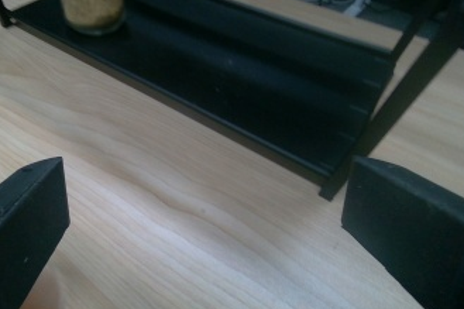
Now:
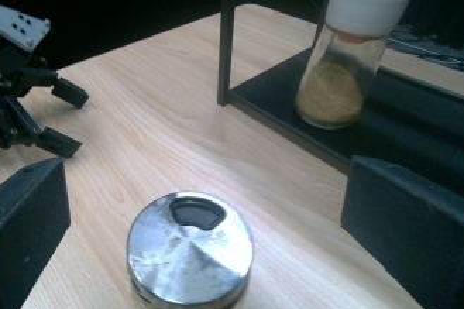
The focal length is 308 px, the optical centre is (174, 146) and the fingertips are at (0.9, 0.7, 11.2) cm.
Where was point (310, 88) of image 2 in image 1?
out of view
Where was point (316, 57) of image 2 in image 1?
out of view
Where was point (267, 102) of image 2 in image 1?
[46, 18]
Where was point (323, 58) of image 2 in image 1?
out of view
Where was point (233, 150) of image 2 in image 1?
[3, 66]
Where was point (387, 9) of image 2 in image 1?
out of view
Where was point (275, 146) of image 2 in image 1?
[48, 57]
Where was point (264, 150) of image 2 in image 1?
[36, 62]
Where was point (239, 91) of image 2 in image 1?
[21, 11]
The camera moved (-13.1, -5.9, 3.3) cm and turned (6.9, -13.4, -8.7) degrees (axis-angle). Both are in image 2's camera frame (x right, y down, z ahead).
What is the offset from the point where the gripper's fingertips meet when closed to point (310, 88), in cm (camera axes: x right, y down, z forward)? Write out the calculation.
In image 1: out of view, so can't triangulate
Depth by eye ≈ 27.4 cm
Right of the camera = (x - centre x) * depth / focal length = (310 - 174) * 27.4 / 308 = 12.1 cm
Down from the camera = (y - centre y) * depth / focal length = (88 - 146) * 27.4 / 308 = -5.2 cm
From the fingertips = (right, down, depth) - fingertips = (12.1, -5.2, 27.4) - (0.9, 0.7, 11.2) = (11.2, -5.9, 16.2) cm
Between the fingers? no
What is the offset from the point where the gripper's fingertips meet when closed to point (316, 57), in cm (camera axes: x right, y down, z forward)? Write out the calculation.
In image 1: out of view, so can't triangulate
Depth by eye ≈ 26.0 cm
Right of the camera = (x - centre x) * depth / focal length = (316 - 174) * 26.0 / 308 = 12.0 cm
Down from the camera = (y - centre y) * depth / focal length = (57 - 146) * 26.0 / 308 = -7.5 cm
From the fingertips = (right, down, depth) - fingertips = (12.0, -7.5, 26.0) - (0.9, 0.7, 11.2) = (11.1, -8.2, 14.8) cm
Between the fingers? no
